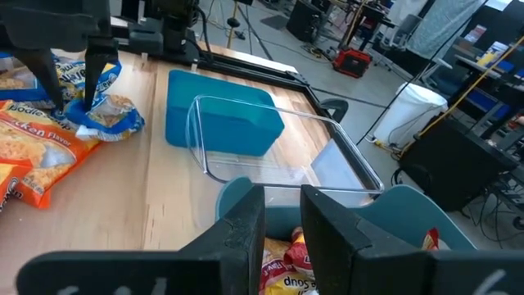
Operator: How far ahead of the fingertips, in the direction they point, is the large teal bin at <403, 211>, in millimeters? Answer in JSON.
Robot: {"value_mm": 185}
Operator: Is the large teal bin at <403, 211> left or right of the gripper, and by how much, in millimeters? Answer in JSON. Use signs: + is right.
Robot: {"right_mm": 166}
